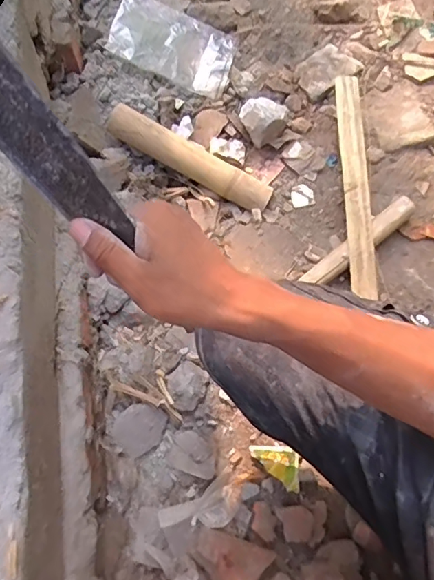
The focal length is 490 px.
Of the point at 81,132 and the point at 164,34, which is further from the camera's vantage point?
the point at 164,34

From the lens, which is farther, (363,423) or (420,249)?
(420,249)

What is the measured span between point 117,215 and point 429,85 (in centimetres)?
79.6

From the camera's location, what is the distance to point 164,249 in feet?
1.062

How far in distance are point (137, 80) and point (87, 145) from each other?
16.2cm

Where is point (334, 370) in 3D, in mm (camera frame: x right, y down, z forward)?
(81, 55, 341)

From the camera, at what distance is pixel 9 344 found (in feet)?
1.377

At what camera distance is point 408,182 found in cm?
81.9

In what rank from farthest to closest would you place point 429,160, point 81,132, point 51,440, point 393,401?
point 429,160 → point 81,132 → point 51,440 → point 393,401

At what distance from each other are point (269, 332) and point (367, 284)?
1.455 ft

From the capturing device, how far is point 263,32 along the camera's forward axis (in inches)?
35.50

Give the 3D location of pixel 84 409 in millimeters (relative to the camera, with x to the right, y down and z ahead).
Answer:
(-158, 143, 588)

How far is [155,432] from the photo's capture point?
0.684 meters

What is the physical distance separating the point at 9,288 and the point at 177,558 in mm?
421

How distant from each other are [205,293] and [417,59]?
82.4 centimetres

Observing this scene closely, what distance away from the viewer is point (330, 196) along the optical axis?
0.818 m

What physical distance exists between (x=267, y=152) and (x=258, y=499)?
0.540 metres

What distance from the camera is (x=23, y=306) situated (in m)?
0.441

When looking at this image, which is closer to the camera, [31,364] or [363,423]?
[363,423]

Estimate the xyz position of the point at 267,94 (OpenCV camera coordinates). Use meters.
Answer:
(0.087, -0.340, 0.841)

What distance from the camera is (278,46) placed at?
90.4 centimetres

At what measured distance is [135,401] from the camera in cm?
67.4

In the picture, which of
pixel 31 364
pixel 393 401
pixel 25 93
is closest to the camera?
pixel 25 93
